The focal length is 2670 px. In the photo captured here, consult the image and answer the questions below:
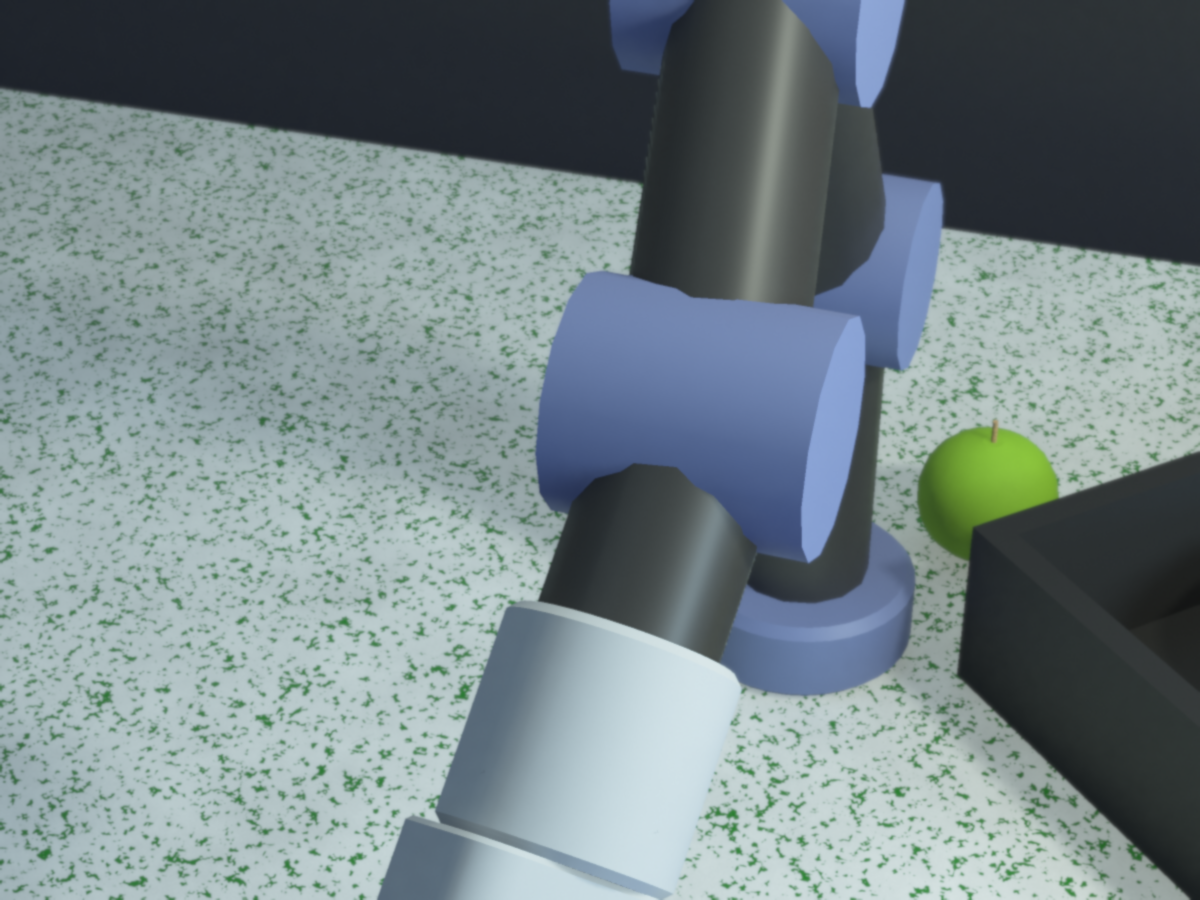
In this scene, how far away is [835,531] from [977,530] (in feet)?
0.184

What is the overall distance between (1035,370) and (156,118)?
52.8 centimetres

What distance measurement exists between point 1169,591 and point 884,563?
0.122m

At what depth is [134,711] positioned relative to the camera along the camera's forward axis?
1.073 metres

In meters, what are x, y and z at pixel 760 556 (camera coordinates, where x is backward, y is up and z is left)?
(-1.074, -0.043, -0.065)

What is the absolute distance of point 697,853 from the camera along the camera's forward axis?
1.007 metres

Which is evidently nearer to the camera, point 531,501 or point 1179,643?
point 1179,643

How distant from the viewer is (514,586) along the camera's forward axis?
3.756 ft

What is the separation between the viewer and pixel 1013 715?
1062 mm

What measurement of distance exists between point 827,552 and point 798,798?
0.101 meters

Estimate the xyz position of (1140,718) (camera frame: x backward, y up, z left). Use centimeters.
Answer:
(-98.3, -9.9, -19.9)

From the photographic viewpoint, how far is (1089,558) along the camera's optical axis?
1077 millimetres

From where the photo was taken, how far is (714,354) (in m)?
0.749

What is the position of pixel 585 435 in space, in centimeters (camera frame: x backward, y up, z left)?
(-75.6, 0.4, 0.4)

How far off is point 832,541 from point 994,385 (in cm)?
24.7

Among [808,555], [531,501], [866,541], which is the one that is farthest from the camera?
[531,501]

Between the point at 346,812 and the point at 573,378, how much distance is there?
0.326 meters

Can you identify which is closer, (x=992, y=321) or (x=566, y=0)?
(x=992, y=321)

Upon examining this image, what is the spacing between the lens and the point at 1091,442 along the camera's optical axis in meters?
1.241

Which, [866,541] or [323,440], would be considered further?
[323,440]

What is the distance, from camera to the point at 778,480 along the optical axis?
2.434ft

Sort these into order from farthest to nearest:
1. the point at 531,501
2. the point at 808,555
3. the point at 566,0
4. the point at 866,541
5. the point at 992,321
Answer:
the point at 566,0 > the point at 992,321 > the point at 531,501 > the point at 866,541 > the point at 808,555

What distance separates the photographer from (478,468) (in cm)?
121.8
